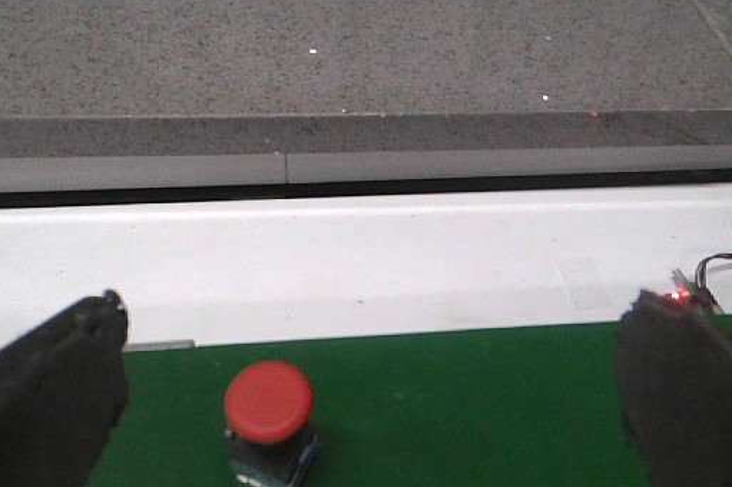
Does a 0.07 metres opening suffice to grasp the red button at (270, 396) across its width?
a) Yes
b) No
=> a
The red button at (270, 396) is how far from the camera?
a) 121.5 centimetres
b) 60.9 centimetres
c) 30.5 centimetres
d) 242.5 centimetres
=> c
